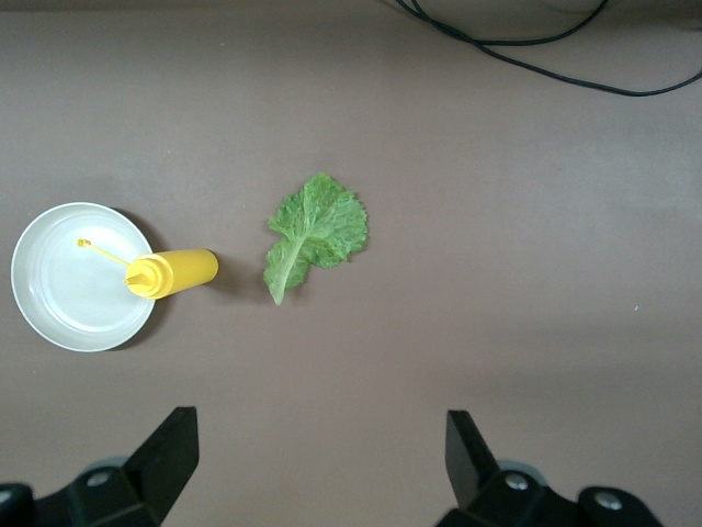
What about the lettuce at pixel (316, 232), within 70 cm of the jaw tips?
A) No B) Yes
B

